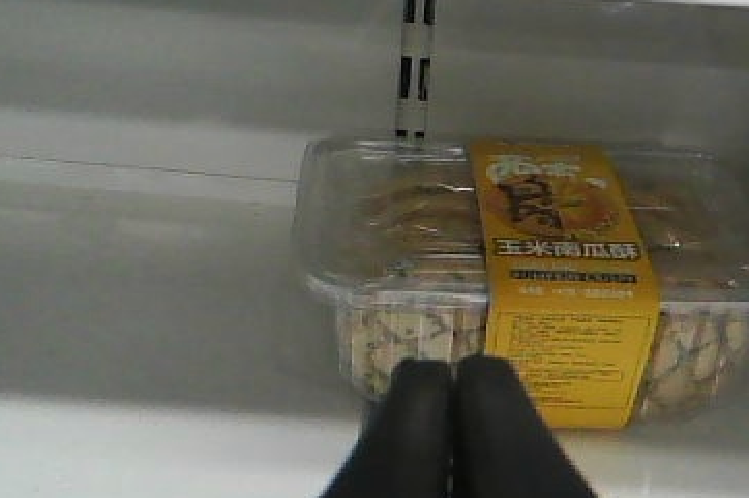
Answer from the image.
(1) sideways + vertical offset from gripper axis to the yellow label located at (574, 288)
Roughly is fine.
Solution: 5 centimeters right and 13 centimeters down
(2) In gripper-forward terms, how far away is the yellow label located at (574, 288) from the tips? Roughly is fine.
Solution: 29 centimeters
